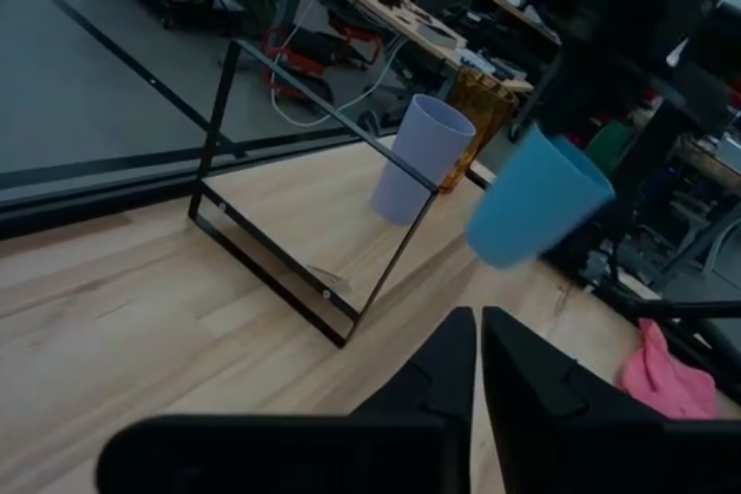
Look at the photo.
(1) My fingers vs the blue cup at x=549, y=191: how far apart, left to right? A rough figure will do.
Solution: right 3in
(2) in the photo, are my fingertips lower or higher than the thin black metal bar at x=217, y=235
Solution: lower
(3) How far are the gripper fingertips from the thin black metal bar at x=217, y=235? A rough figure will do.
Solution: roughly 15in
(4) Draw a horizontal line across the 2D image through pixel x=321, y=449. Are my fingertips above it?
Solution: yes
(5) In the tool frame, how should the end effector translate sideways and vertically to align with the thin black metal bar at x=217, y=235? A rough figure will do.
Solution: left 9in / down 3in
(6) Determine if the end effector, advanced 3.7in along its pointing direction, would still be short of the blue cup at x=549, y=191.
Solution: yes
